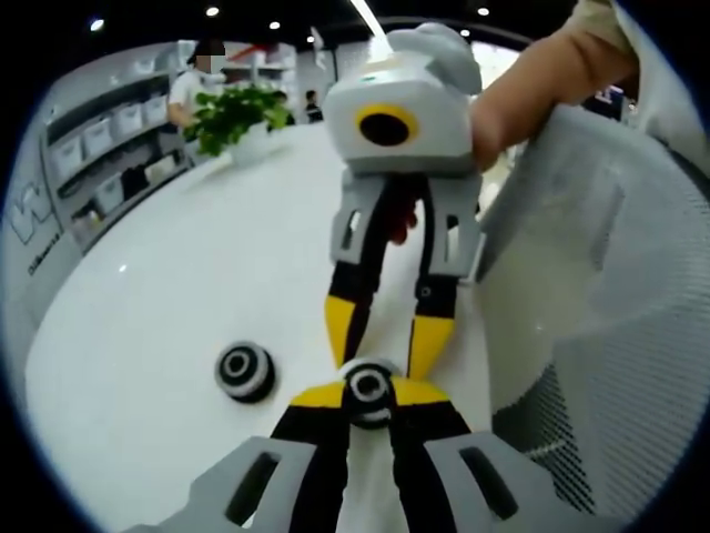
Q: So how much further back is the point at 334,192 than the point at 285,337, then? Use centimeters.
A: 20
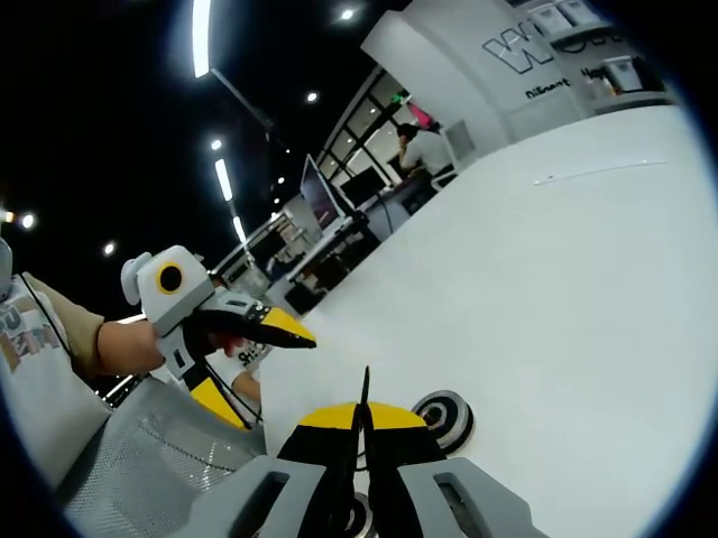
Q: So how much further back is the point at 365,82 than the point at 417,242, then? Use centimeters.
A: 195
